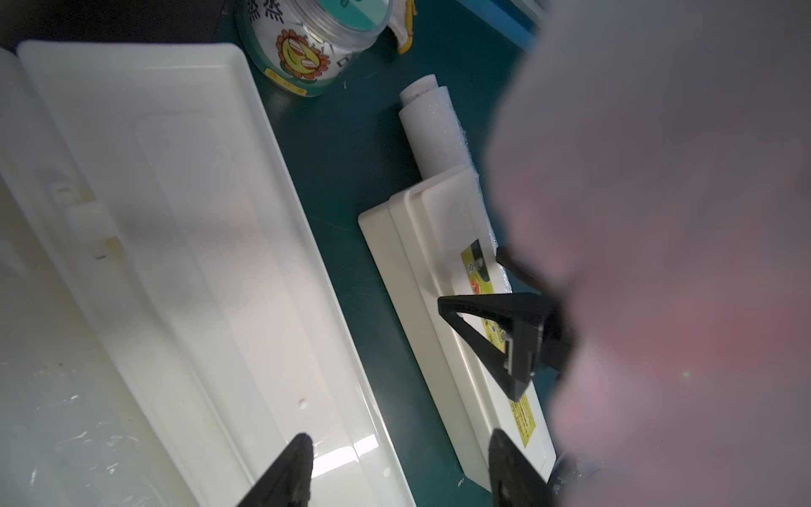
Q1. Report the distance the lid near 148,178 lies ahead of the fingertips along the gripper's heading.
a: 89 mm
b: 152 mm
A1. a

Q2. lateral offset of the yellow label near 271,74 from the gripper fingers?
a: 97 mm left
b: 97 mm right
A2. a

Q3. Is the lid near 148,178 sitting left or right of the fingertips?
a: right
b: left
A3. b

Q4. my fingertips and the plastic wrap roll near 432,127: how far apart?
a: 548 mm
b: 253 mm
c: 117 mm
d: 54 mm
A4. b

Q5. image from the wrist: is it up or down to get on the lid near 148,178
a: up
b: down
A5. a

